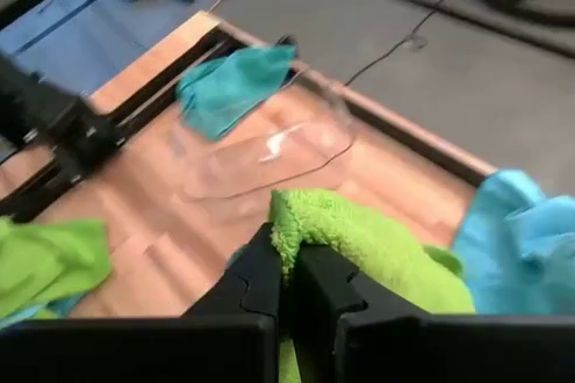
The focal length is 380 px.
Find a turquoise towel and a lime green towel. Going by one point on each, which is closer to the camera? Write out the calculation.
Turquoise towel: at (225, 86), depth ≈ 73.6 cm
Lime green towel: at (316, 218), depth ≈ 9.6 cm
Comparison: 9.6 < 73.6
Answer: lime green towel
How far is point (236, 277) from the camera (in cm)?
7.1
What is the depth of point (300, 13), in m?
2.17
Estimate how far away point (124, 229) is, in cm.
64.5
